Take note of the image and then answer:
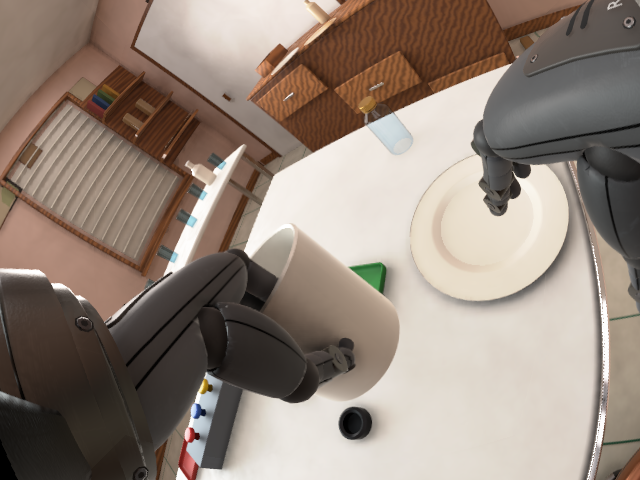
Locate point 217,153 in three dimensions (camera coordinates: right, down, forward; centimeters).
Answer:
(-120.5, -101.7, 314.1)

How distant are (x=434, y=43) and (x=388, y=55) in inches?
10.48

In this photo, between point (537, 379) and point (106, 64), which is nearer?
point (537, 379)

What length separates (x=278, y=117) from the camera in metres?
1.90

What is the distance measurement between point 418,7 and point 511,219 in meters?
1.33

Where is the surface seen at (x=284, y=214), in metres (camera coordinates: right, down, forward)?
(-0.098, -0.071, 0.791)

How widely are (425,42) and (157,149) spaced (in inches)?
98.01

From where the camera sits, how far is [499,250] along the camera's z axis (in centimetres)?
31.7

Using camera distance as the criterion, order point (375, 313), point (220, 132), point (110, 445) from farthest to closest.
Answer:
point (220, 132), point (375, 313), point (110, 445)

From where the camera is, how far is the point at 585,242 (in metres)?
0.24

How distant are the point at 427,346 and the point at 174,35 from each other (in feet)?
9.75

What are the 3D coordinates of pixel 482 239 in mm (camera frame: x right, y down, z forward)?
(216, -1, 342)

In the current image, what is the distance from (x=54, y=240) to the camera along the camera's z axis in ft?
5.83

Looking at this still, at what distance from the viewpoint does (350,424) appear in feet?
1.13

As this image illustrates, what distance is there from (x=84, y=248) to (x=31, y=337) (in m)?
2.85

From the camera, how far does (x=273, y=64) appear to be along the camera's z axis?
1.65 meters

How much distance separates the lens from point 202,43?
202.0 centimetres

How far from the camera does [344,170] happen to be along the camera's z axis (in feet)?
2.23

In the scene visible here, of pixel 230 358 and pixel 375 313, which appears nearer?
pixel 230 358

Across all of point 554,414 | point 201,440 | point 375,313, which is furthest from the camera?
point 201,440

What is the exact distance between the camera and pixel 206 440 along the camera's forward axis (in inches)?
18.07

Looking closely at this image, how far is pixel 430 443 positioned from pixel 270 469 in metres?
0.30

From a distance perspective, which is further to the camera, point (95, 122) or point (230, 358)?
point (95, 122)
